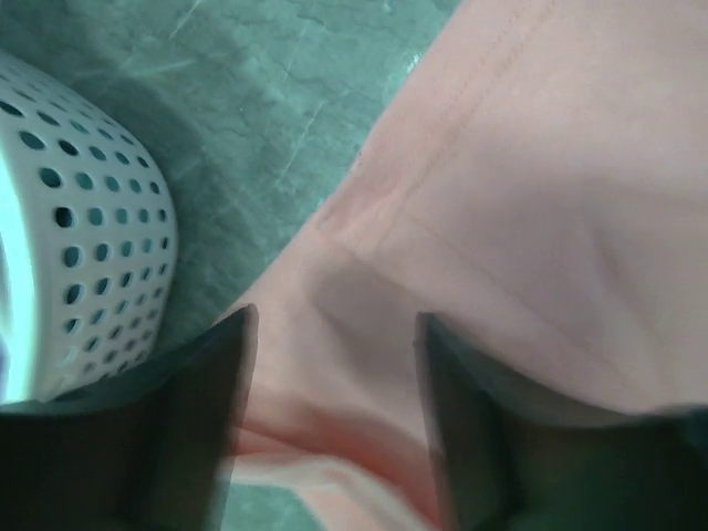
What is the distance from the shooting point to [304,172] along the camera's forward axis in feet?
0.562

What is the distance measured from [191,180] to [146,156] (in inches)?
0.79

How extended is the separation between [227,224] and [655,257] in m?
0.160

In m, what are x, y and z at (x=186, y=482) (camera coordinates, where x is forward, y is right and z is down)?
(0.098, -0.038, 0.049)

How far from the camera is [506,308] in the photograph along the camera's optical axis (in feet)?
0.510

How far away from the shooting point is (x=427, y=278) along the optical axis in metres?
0.163

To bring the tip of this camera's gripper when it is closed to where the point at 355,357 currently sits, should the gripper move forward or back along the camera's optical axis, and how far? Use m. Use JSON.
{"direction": "forward", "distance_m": 0.029}

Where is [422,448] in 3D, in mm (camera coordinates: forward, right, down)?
(177, 29, 74)

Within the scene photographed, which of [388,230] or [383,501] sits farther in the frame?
[383,501]

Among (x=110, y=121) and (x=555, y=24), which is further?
(x=110, y=121)

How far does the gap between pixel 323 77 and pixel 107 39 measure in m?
0.105

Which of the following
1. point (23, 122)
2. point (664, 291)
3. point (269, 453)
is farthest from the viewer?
point (269, 453)

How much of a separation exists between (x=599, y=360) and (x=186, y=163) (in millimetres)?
180

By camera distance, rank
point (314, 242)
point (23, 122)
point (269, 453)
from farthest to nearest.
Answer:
point (269, 453) > point (314, 242) > point (23, 122)

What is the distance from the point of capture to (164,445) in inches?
3.40

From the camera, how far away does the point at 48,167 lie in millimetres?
118

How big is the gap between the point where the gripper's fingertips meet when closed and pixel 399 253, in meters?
0.037

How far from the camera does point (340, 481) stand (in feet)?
0.634

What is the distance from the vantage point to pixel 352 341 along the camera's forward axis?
177 mm

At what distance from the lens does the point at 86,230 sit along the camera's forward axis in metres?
0.134

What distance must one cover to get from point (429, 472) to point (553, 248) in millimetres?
103

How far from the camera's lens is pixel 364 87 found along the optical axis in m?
0.157

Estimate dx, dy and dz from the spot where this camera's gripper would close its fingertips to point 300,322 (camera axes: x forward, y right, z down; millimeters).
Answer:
(33, -16, 5)

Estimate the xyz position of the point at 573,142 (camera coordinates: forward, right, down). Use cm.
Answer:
(13.9, 7.2, -4.1)

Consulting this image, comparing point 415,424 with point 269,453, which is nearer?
point 415,424

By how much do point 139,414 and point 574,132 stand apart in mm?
144

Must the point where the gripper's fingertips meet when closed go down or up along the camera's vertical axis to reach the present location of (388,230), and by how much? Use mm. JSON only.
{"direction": "up", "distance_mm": 32}
